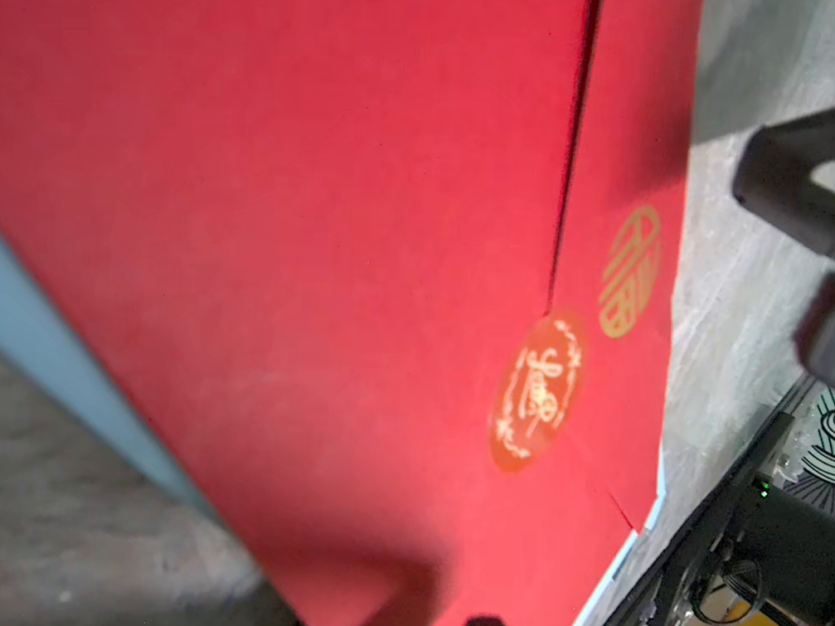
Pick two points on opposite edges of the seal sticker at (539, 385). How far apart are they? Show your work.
Actual size ≈ 3.4 cm
Edges: (510, 469), (564, 315)
Apparent size = √((564 - 510)² + (469 - 315)²) = 163 px
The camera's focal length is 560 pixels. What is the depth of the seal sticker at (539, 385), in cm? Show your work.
Depth = focal length · actual size / apparent size = 560 · 3.4 / 163 = 11.7 cm
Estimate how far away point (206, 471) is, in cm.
7.0
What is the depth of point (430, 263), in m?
0.078
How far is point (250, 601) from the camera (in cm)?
8.5
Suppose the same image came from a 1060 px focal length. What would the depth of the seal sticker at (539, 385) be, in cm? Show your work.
Depth = focal length · actual size / apparent size = 1060 · 3.4 / 163 = 22.1 cm
